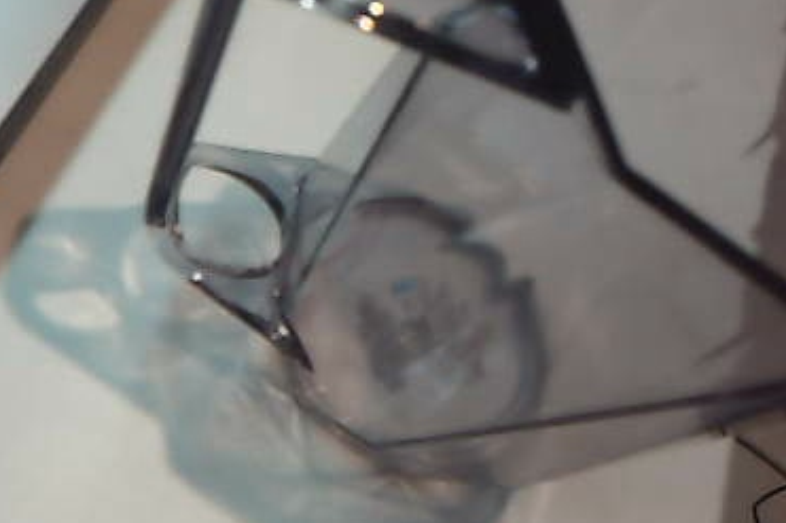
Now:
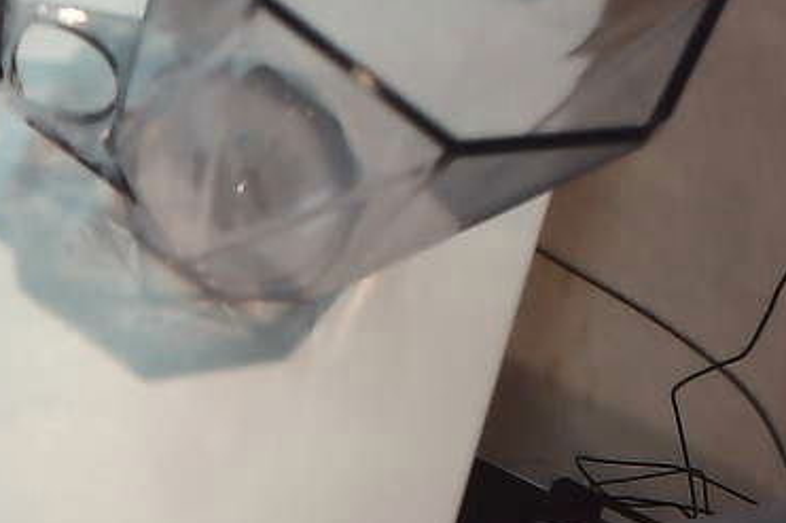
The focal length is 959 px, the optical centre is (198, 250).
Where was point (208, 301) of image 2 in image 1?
[384, 478]
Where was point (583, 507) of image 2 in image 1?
out of view
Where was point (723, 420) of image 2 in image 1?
out of view
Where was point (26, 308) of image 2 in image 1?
[178, 493]
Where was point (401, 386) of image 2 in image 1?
out of view
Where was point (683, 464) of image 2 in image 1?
out of view
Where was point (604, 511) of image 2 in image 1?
out of view
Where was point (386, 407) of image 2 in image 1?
out of view
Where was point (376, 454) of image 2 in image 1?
out of view
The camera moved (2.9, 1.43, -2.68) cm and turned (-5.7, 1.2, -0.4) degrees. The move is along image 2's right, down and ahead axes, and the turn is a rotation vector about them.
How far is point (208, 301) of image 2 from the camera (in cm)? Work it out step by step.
In image 1: (384, 478)
Lens distortion: small
Corrected for the turn = (384, 478) rotated by (5.7, -1.2, 0.4) degrees = (359, 380)
Shift in x = 359 - 208 = 151 px
Pixels from centre = 359 - 198 = 161 px
Depth = (focal length · move right - pixels from centre · move ahead) / shift = (959 · 2.9 - 161 · (-2.68)) / 151 = (2781.1 - (-431.48)) / 151 = 3212.58 / 151 = 21.3 cm
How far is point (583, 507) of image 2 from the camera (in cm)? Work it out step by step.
In image 1: out of view, so can't triangulate
Estimated depth ≈ 87.3 cm
